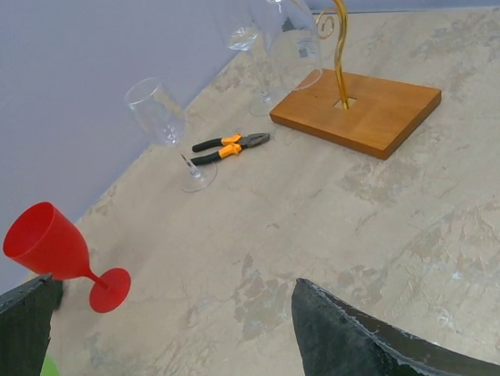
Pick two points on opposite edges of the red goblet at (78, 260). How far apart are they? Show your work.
Physical span: about 18.2 cm
Opposite edges: (15, 222), (128, 291)
Span in pixels = sqrt((128 - 15)^2 + (291 - 222)^2) = 132 px
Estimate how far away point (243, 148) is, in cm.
64.4
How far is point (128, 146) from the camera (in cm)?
77.4
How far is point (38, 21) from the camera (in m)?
0.60
